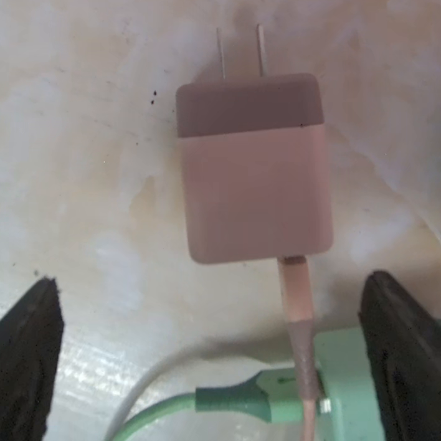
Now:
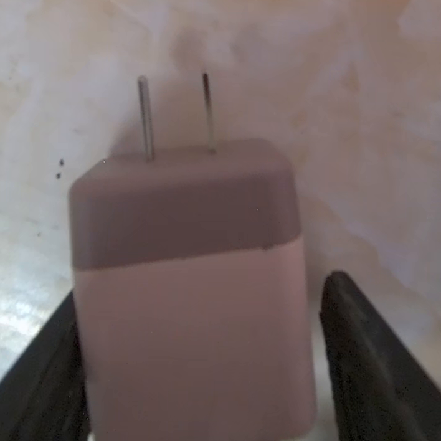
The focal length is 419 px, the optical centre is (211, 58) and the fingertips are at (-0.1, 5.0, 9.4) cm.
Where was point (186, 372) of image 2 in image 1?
[250, 204]
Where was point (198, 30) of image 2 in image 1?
[251, 4]
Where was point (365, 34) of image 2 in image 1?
[364, 11]
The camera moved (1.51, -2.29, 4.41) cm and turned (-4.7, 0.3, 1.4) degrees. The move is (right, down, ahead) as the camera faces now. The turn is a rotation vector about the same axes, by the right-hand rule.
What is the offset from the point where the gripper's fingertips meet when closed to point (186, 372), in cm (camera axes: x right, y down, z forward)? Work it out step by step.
In image 1: (250, 204)
Lens distortion: small
Corrected for the turn = (250, 204) rotated by (4.7, -0.3, -1.4) degrees = (250, 165)
Disparity in y = 165 - 372 = -207 px
Pixels from centre = 165 - 58 = 107 px
Depth = (focal length · move down - pixels from centre · move ahead) / disparity = (419 · (-2.29) - 107 · 4.41) / (-207) = (-959.51 - 471.87) / (-207) = -1431.38 / (-207) = 6.9 cm
Right of the camera ≈ -0.4 cm
Down from the camera ≈ 4.9 cm
From the fingertips = (right, down, depth) - fingertips = (-0.4, 4.9, 6.9) - (-0.1, 5.0, 9.4) = (-0.3, -0.1, -2.5) cm
Between the fingers? maybe
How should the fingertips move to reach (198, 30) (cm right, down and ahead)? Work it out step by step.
In image 1: (251, 4)
Lens distortion: small
Corrected for the turn = (251, 4) rotated by (4.7, -0.3, -1.4) degrees = (248, -32)
Disparity in y = -32 - 30 = -62 px
Pixels from centre = -32 - 58 = -90 px
Depth = (focal length · move down - pixels from centre · move ahead) / disparity = (419 · (-2.29) - (-90) · 4.41) / (-62) = (-959.51 - (-396.9)) / (-62) = -562.61 / (-62) = 9.1 cm
Right of the camera = (x - centre x) · depth / focal length = (198 - 211) · 9.1 / 419 = -0.3 cm
Down from the camera = (y - centre y) · depth / focal length = (30 - 58) · 9.1 / 419 = -0.6 cm
From the fingertips = (right, down, depth) - fingertips = (-0.3, -0.6, 9.1) - (-0.1, 5.0, 9.4) = (-0.2, -5.6, -0.3) cm
Between the fingers? no
